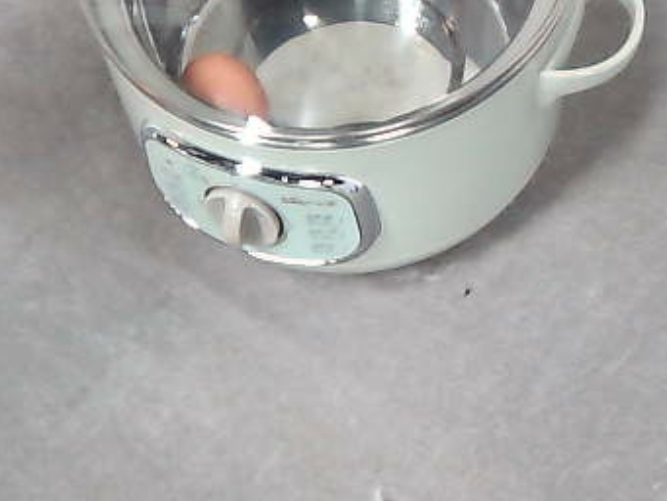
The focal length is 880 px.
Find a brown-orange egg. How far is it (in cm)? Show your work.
Pixel: (225, 83)
Opposite edges: (187, 66), (266, 100)
Apparent size = sqrt((266 - 187)^2 + (100 - 66)^2) = 86 px
Real size: about 4.6 cm
Distance from the camera = focal length * real size / apparent size = 880 * 4.6 / 86 = 47.1 cm
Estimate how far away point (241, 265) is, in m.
0.51
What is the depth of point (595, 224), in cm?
51.0
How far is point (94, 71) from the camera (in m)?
0.57
